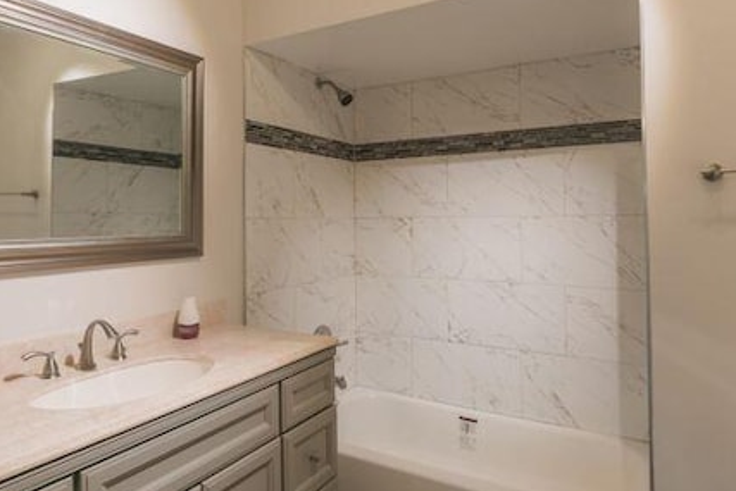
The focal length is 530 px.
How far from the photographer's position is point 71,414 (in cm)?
114

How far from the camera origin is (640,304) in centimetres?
236

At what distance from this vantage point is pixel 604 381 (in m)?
2.43

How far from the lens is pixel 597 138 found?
2.43 m

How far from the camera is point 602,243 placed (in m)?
2.43

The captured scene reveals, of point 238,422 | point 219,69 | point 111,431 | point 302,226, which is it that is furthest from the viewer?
point 302,226

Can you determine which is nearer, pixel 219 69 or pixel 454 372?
pixel 219 69

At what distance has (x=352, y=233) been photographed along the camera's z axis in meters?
3.04

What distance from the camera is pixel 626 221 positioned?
238 centimetres

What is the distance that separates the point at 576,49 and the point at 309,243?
1522 mm

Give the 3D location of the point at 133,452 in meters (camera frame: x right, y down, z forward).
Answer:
(-0.52, 0.46, 1.14)

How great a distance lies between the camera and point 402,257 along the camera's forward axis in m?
2.93

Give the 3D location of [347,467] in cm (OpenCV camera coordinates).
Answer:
(-9, 95, 224)

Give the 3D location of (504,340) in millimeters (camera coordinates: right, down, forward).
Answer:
(678, 476, 2655)

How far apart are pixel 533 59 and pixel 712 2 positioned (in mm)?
1091

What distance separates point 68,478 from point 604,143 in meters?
2.36

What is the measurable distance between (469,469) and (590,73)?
77.4 inches

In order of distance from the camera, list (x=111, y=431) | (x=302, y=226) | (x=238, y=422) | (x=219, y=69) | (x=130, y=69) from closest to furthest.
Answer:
1. (x=111, y=431)
2. (x=238, y=422)
3. (x=130, y=69)
4. (x=219, y=69)
5. (x=302, y=226)

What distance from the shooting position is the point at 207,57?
2125mm

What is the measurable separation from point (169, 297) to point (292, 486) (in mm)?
827

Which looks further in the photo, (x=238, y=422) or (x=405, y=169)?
(x=405, y=169)

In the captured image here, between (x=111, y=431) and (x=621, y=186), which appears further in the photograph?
(x=621, y=186)

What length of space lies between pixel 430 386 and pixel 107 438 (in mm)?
2014
